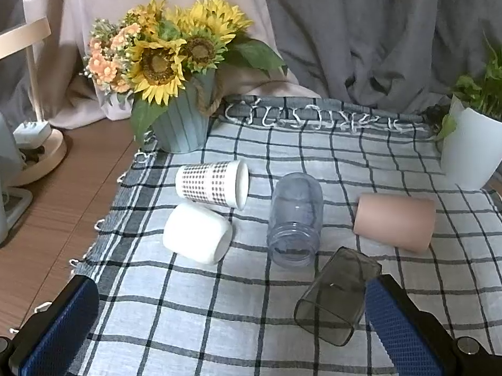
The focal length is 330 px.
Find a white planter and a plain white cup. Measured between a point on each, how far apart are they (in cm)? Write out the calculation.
White planter: at (475, 147), depth ~ 43.7 cm
Plain white cup: at (196, 232), depth ~ 36.9 cm
Offset in the image plane ~ 46.9 cm
Depth offset = 43.7 - 36.9 = 6.8 cm
Total distance = sqrt(offset in the image plane**2 + depth offset**2) = sqrt(46.9**2 + 6.8**2) = 47.4 cm
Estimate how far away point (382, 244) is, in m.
0.410
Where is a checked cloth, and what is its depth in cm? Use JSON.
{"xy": [196, 361], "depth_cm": 29.8}
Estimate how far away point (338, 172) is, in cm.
53.6
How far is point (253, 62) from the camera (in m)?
0.529
